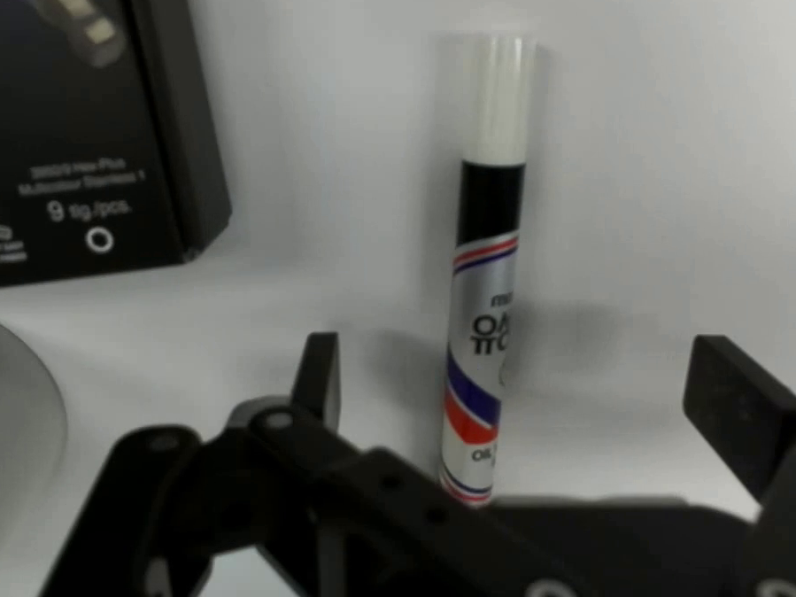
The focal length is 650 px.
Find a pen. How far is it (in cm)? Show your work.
Position in the image: (485, 314)
Endpoints: (452, 268), (515, 273)
Size in pixels = sqrt((515 - 452)^2 + (273 - 268)^2) = 63 px
Actual size: about 1.5 cm
Distance from the camera = focal length * actual size / size in pixels = 650 * 1.5 / 63 = 15.5 cm
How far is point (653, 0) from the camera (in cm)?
14.9
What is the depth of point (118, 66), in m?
0.119
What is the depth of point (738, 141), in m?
0.161
